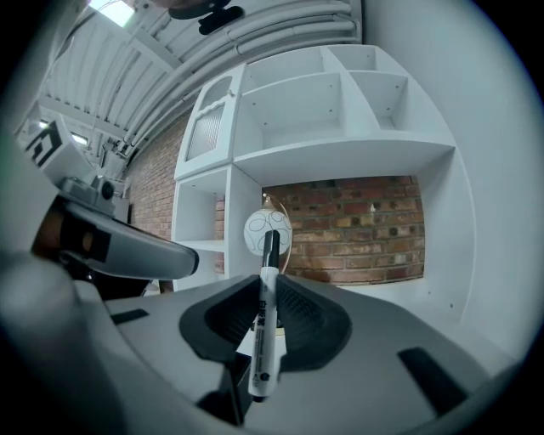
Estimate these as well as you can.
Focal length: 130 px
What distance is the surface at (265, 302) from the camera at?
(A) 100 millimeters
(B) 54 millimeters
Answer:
A
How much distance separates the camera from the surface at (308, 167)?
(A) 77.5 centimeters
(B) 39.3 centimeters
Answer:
B
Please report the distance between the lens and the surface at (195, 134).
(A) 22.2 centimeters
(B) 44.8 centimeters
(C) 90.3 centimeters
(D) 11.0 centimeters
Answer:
B
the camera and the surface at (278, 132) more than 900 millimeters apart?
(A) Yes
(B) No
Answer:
B
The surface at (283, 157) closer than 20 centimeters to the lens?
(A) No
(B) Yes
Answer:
A
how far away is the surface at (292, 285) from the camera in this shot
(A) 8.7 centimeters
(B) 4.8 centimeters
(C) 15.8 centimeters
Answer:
A
